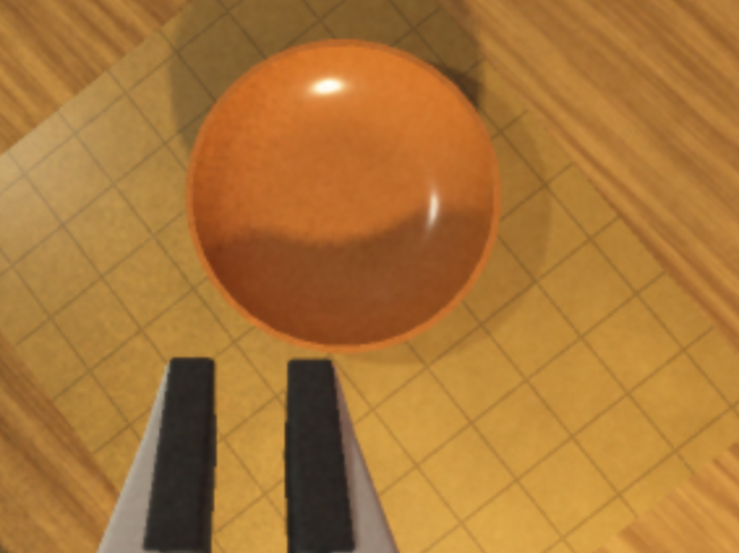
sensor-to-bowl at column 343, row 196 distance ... 347 mm
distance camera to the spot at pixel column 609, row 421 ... 363 mm
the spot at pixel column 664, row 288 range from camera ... 361 mm
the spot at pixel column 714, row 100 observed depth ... 358 mm
